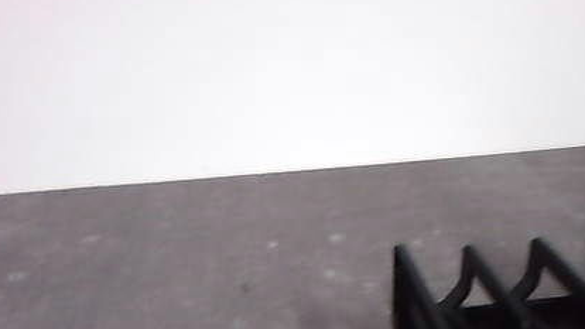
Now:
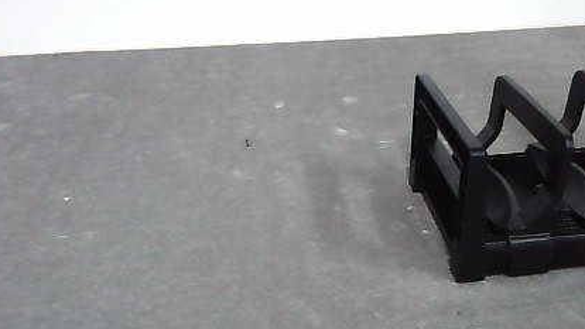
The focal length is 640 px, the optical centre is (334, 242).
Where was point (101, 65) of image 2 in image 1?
[108, 202]
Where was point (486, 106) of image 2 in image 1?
[460, 249]
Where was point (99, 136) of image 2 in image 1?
[110, 284]
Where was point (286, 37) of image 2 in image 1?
[277, 167]
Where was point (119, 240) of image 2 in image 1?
out of view
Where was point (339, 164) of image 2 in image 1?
[330, 311]
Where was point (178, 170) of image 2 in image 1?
[184, 321]
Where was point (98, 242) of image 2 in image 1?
out of view
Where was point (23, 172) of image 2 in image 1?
[42, 328]
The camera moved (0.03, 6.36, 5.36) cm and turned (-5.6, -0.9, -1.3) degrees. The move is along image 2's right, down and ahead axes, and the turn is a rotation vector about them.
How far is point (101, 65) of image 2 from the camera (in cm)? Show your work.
In image 1: (108, 202)
Lens distortion: small
With the camera's turn undone = (108, 202) rotated by (5.6, 0.9, 1.3) degrees = (118, 134)
Parallax in y = 134 - 65 = 69 px
Pixels from centre = 134 - 242 = -108 px
Depth = (focal length * move down - pixels from centre * move ahead) / parallax = (640 * 6.36 - (-108) * 5.36) / 69 = (4070.4 - (-578.88)) / 69 = 4649.28 / 69 = 67.4 cm
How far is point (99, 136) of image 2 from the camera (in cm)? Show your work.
In image 1: (110, 284)
Lens distortion: small
With the camera's turn undone = (110, 284) rotated by (5.6, 0.9, 1.3) degrees = (121, 216)
Parallax in y = 216 - 136 = 80 px
Pixels from centre = 216 - 242 = -26 px
Depth = (focal length * move down - pixels from centre * move ahead) / parallax = (640 * 6.36 - (-26) * 5.36) / 80 = (4070.4 - (-139.36)) / 80 = 4209.76 / 80 = 52.6 cm
